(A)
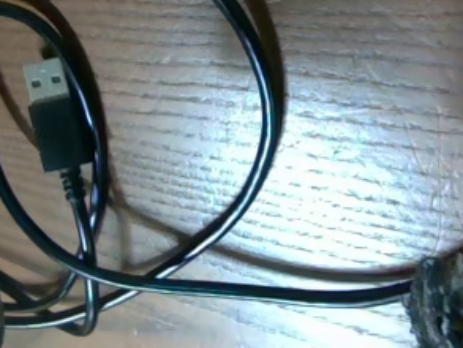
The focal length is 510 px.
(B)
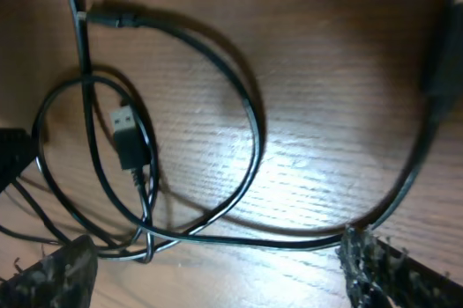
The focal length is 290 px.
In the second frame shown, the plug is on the left.
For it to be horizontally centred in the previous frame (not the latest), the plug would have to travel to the right.
